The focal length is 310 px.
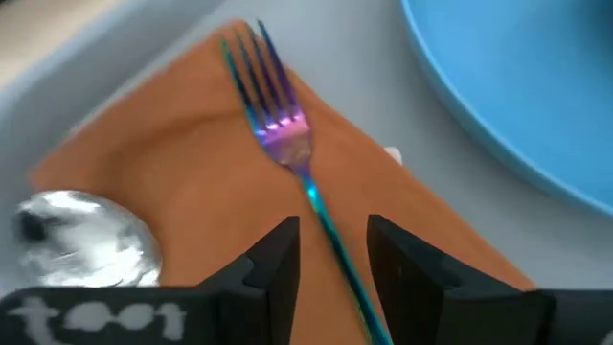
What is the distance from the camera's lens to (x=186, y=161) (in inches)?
6.04

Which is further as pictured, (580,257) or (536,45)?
(536,45)

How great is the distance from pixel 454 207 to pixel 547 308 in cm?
12.4

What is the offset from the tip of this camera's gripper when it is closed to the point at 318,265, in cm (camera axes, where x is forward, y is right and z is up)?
(2.8, -0.6, -2.1)

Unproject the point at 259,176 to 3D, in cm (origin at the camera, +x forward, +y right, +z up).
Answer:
(15.1, -2.4, 0.0)

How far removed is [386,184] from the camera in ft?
0.492

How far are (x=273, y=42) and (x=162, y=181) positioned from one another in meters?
0.101

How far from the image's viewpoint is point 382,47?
0.183m

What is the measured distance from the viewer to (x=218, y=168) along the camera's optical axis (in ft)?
0.500

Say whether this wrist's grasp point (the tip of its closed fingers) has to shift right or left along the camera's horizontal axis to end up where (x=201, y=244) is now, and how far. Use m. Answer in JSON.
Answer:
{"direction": "left", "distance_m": 0.059}

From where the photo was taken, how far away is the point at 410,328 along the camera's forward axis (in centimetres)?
7.4

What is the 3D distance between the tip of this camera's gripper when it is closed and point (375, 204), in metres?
0.043

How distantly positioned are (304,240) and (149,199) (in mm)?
76

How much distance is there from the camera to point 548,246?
0.148 metres

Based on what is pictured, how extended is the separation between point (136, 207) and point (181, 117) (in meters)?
0.049

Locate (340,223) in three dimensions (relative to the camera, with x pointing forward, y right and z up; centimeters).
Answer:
(14.3, 1.5, -2.2)

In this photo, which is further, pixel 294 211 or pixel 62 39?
pixel 62 39

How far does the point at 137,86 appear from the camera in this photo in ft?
0.560

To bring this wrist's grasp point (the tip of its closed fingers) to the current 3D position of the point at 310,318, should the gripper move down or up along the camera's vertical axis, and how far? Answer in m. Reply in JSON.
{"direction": "down", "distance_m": 0.041}

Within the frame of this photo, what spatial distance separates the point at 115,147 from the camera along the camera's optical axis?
0.498 ft

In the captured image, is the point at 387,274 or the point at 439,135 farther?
the point at 439,135

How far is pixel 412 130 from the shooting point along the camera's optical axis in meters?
0.166

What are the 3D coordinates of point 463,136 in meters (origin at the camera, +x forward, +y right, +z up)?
(0.165, 0.082, 0.021)

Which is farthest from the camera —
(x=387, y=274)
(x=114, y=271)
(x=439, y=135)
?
(x=439, y=135)

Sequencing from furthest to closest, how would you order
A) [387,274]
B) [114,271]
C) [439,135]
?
[439,135]
[114,271]
[387,274]

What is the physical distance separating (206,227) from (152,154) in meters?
0.047

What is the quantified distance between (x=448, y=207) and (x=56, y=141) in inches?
7.95
